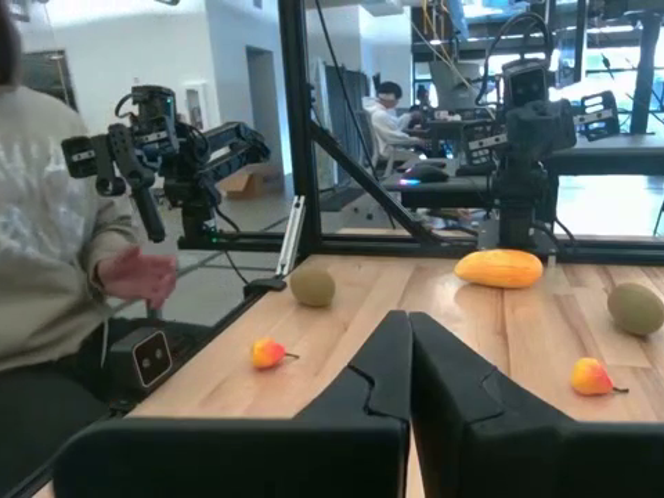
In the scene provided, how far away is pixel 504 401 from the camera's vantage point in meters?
0.061

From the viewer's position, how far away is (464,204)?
1108mm

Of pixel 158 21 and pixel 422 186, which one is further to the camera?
pixel 158 21

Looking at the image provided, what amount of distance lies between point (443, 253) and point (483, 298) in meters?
0.179

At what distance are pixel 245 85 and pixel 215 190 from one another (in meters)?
4.361

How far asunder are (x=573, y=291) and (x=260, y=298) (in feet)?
1.430

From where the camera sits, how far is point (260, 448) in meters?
0.035

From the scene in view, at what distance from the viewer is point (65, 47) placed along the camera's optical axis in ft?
15.129

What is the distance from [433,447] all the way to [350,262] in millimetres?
697

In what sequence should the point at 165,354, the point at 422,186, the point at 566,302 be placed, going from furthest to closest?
the point at 422,186, the point at 566,302, the point at 165,354

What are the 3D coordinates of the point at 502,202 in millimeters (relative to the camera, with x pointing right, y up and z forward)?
(276, 75, 701)

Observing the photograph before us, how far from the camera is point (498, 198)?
2.293ft

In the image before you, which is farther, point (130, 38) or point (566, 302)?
point (130, 38)

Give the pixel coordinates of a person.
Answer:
(15, 220)

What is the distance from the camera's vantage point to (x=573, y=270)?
658 millimetres

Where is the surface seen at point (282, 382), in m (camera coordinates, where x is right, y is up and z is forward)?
(-0.046, -0.129, 0.439)

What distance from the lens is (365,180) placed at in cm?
76.8

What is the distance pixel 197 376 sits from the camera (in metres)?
0.461
